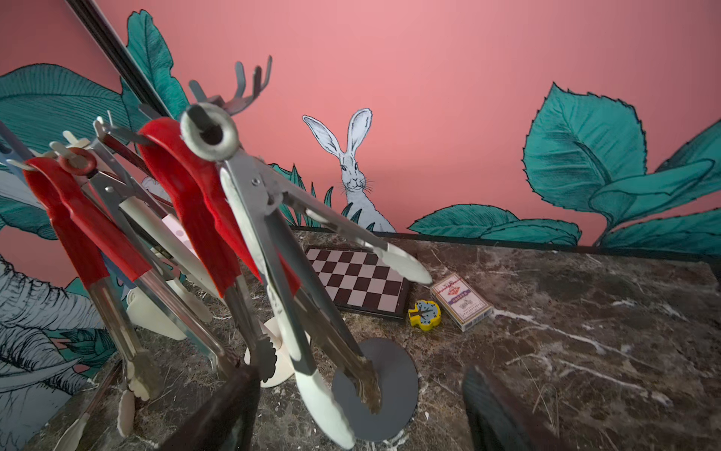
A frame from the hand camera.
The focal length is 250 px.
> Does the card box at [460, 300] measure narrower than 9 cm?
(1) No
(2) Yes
2
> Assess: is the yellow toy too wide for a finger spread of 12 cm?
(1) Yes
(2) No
2
